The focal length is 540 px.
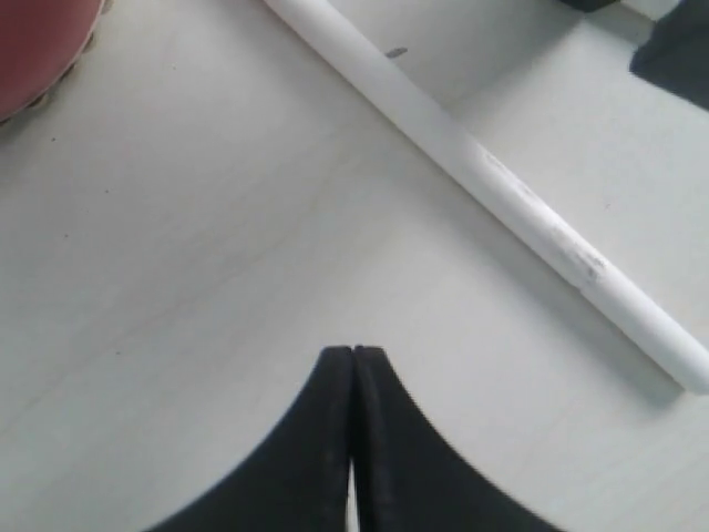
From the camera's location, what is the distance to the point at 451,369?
7.15 inches

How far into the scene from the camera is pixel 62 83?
176 mm

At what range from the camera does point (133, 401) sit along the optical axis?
6.79 inches

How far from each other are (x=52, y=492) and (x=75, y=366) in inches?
1.52

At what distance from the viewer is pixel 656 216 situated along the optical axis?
19.1cm

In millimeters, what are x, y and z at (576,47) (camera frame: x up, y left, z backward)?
(68, -78, -192)

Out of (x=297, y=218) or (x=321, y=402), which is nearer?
(x=321, y=402)

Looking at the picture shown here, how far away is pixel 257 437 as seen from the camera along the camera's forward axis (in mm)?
175

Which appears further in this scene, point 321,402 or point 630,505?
point 630,505

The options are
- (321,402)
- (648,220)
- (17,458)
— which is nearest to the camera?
(321,402)

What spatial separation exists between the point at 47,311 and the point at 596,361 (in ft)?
0.588

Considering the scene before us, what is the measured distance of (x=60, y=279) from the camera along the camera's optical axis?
173mm

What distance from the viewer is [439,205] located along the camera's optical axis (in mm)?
184

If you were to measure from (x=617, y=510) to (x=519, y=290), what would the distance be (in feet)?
0.261

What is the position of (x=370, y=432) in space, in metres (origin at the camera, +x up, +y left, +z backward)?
(-0.029, -0.003, -0.082)

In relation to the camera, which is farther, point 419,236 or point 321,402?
point 419,236

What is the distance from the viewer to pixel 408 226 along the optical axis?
0.600 feet

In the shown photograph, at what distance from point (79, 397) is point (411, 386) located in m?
0.105

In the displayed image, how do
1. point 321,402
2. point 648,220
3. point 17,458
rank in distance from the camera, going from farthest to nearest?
point 648,220
point 17,458
point 321,402

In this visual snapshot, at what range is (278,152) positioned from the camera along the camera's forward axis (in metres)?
0.181

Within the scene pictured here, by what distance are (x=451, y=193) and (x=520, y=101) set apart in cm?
4.0

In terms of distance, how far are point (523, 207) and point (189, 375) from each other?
12.3 cm

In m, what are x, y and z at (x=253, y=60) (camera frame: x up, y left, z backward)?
(0.060, 0.033, -0.182)
